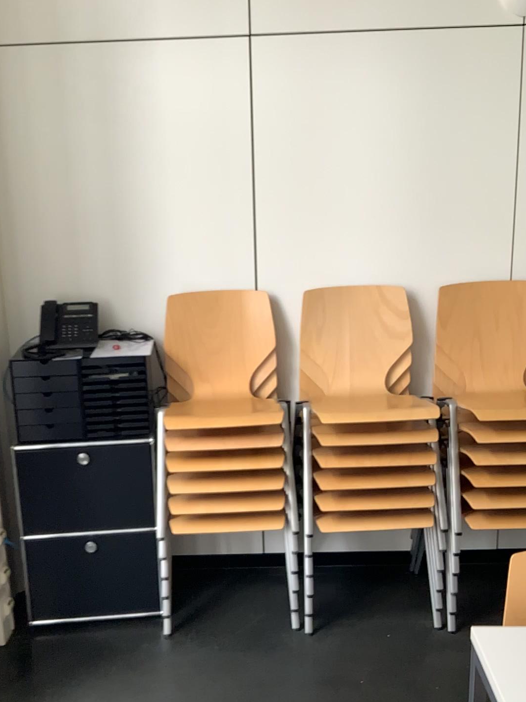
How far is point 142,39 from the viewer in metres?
2.93

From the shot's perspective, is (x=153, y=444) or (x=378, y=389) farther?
(x=378, y=389)

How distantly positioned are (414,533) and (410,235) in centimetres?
114

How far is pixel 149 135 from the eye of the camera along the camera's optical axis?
3.00 meters

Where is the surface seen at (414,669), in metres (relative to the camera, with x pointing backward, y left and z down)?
(-2.63, -0.51, 1.07)

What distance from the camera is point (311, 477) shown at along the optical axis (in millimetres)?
2699

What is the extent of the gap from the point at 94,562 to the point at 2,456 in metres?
0.53

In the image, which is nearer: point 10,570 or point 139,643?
point 139,643

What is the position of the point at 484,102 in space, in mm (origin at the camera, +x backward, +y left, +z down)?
(-3001, -824, -923)

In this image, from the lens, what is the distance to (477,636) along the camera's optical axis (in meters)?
1.54

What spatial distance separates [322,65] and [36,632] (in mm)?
2363

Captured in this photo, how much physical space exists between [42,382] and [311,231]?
1172mm

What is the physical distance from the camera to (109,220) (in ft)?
10.1

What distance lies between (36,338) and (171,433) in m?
0.73

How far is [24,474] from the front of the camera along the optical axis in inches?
112

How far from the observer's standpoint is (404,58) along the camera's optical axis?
2961 mm

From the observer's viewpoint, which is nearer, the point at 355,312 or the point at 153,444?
the point at 153,444

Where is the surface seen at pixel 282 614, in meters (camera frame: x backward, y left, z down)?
(-3.00, -0.07, 1.01)

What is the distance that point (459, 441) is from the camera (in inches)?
108

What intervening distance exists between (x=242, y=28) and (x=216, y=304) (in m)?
1.01

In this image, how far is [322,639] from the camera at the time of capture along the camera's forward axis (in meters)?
2.82
